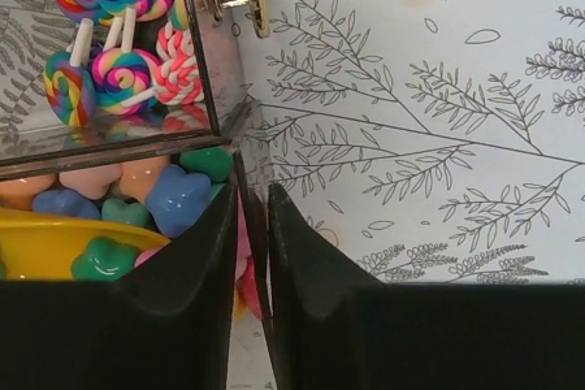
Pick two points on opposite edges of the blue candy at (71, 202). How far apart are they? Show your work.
Actual size: about 2.1 cm
Endpoints: (35, 198), (96, 206)
Apparent size = sqrt((96 - 35)^2 + (206 - 198)^2) = 62 px
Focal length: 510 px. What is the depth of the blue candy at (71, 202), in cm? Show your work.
Depth = focal length * actual size / apparent size = 510 * 2.1 / 62 = 17.3 cm
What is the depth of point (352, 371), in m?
0.039
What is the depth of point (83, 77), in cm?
16.7
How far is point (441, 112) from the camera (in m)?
0.181
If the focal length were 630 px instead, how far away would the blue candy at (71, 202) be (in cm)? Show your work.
Depth = focal length * actual size / apparent size = 630 * 2.1 / 62 = 21.3 cm
